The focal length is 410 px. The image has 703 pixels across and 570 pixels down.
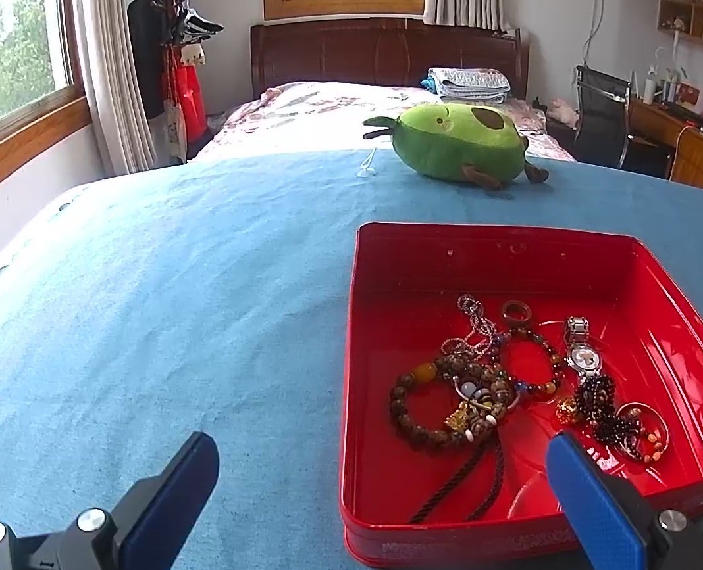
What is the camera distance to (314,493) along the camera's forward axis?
8.11 inches

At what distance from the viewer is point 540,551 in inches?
6.09

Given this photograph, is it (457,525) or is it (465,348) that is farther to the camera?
(465,348)

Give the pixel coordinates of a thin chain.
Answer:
[472,316]

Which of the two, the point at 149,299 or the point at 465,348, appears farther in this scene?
the point at 149,299

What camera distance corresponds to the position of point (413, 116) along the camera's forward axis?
0.489 m

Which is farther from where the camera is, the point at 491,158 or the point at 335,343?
the point at 491,158

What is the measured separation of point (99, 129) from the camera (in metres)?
1.470

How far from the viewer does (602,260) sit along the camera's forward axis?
31.0 cm

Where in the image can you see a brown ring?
(515, 311)

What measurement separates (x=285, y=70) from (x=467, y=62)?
1.149 meters

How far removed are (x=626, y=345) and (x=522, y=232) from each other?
132 mm

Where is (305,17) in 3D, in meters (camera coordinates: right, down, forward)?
(-0.323, -1.712, 2.172)

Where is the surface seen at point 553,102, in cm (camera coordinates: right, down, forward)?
(133.3, -128.4, 233.3)

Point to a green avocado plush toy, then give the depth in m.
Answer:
(456, 142), 0.479 m

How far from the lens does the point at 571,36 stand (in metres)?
2.114

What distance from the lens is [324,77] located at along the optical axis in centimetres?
235.3

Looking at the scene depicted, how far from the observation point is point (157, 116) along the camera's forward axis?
1.869 metres

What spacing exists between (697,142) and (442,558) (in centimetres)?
244.3

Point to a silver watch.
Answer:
[581,356]

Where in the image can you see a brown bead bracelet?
[413, 415]

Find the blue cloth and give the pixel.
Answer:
[149, 323]

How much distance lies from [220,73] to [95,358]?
2591mm
